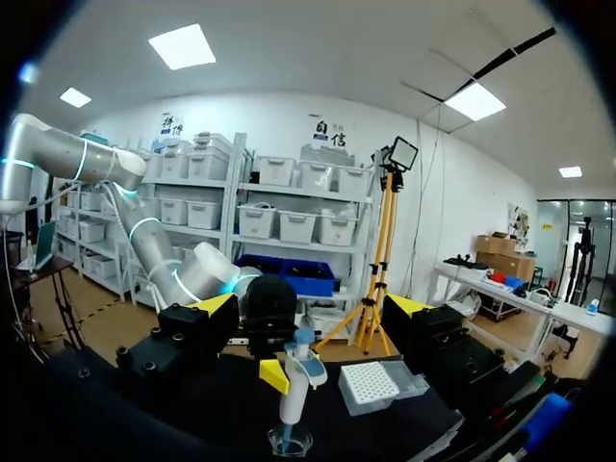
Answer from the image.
How far is point (327, 298) from me, looking through this camera? Measure in meters. Roughly is fine. 1.6
How far is point (272, 58) from me, looking through this camera? Measure in meters. Roughly is fine. 1.4
How far is point (461, 88) from me, looking through this camera? Measure in meters. Roughly is fine. 1.3
How far is point (320, 218) from me, looking through this camera? Measure in meters. Roughly is fine. 1.6
How far is point (344, 342) from me, looking through this camera? Measure in meters. Roughly is fine. 1.8
